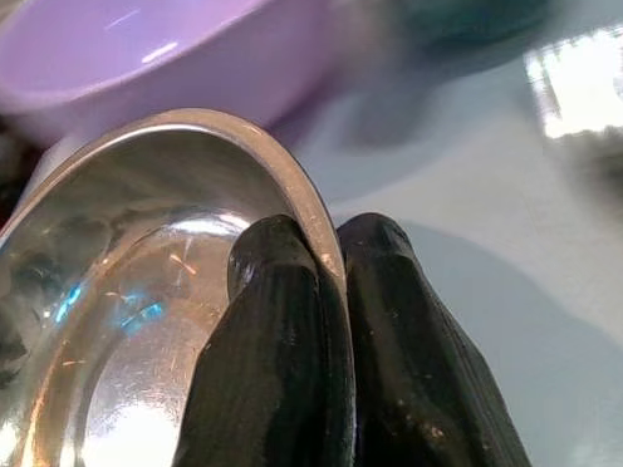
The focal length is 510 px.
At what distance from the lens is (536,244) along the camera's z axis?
13.9 cm

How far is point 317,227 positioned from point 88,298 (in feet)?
0.354

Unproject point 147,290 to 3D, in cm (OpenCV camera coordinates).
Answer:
(-5.0, 1.7, 15.4)

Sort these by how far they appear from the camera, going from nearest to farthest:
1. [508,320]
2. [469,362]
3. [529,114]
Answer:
[469,362]
[508,320]
[529,114]

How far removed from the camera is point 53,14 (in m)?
0.208

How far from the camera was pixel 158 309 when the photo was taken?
0.491 feet

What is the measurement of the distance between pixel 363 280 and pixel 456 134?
0.350ft

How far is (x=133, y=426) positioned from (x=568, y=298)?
0.119 meters

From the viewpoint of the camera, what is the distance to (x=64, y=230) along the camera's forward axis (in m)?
0.155

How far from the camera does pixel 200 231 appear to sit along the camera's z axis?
0.495 ft

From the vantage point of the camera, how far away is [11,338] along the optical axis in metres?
0.157

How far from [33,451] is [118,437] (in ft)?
0.108

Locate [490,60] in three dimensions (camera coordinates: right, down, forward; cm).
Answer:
(6.1, -5.9, 17.5)

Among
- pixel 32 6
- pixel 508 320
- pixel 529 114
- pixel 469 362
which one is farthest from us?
pixel 32 6

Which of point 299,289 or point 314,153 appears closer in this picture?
point 299,289

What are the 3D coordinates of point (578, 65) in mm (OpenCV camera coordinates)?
(82, -52, 160)

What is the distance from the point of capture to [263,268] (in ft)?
0.245

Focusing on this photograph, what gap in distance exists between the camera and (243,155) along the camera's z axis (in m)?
0.112

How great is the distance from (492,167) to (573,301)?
0.046m

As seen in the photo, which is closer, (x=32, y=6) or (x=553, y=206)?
(x=553, y=206)

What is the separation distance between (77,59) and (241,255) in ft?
0.557

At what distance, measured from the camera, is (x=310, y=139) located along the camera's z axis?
185 mm

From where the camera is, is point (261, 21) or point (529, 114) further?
point (529, 114)
